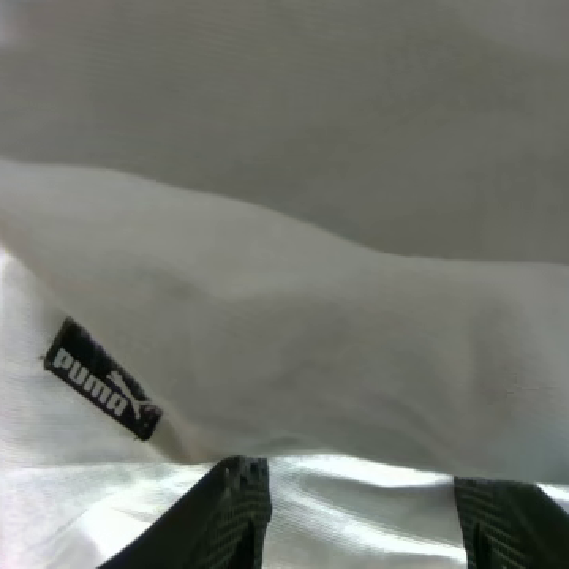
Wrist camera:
| the small black label overall length | 25 mm |
| the fabric at (511,277) camera distance | 88 mm |
| the small black label at (79,362) / the fabric at (511,277) distance | 82 mm |
